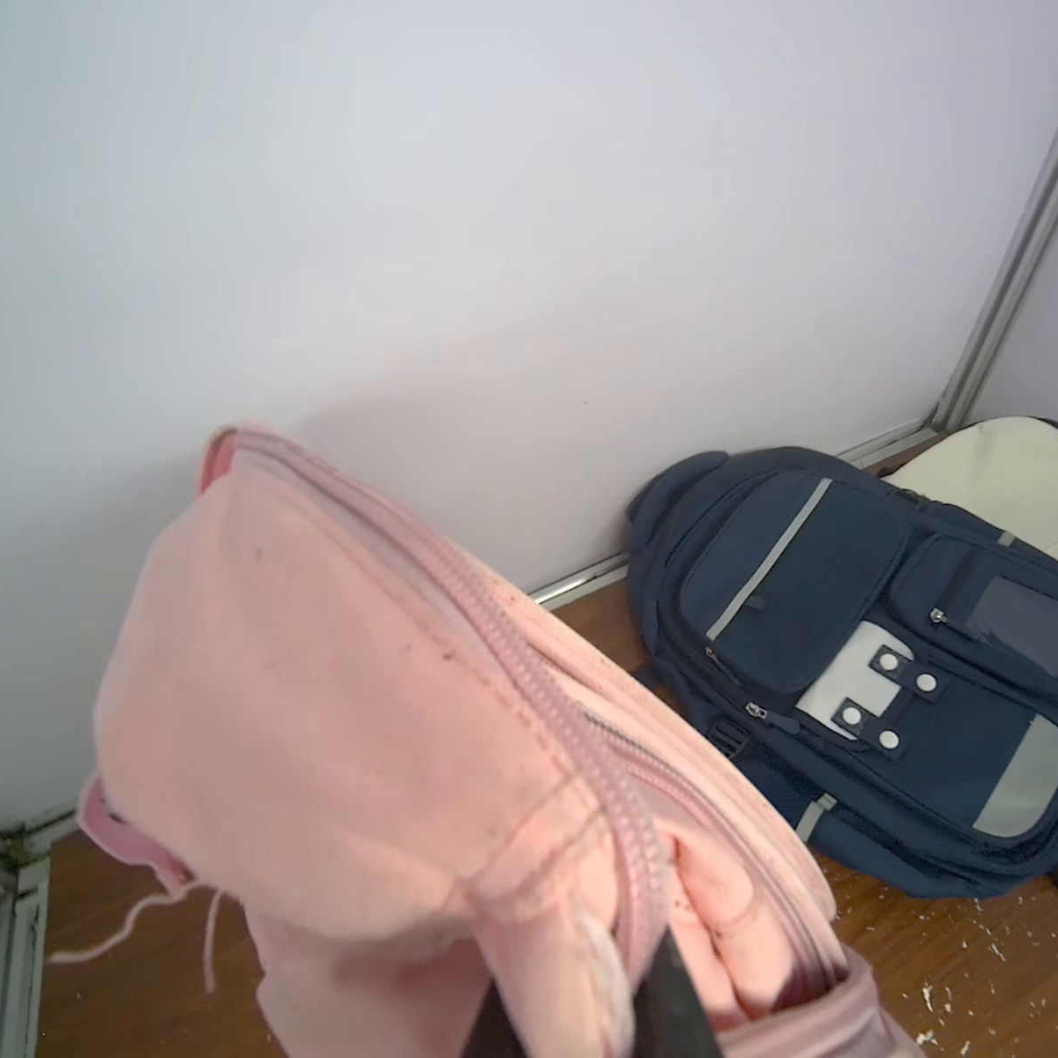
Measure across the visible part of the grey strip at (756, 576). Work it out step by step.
Physical size ≈ 20.1 cm
Opposite edges: (709, 639), (830, 479)
Size in pixels = sqrt((830 - 709)^2 + (639 - 479)^2) = 201 px
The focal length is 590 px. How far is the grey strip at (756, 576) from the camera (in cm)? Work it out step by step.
Distance from the camera = focal length * physical size / size in pixels = 590 * 20.1 / 201 = 59.0 cm
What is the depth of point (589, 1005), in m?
0.065
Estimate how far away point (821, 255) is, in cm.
55.0
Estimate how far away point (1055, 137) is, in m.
0.600
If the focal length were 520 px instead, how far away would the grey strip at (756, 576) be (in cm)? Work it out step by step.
Distance from the camera = focal length * physical size / size in pixels = 520 * 20.1 / 201 = 52.0 cm
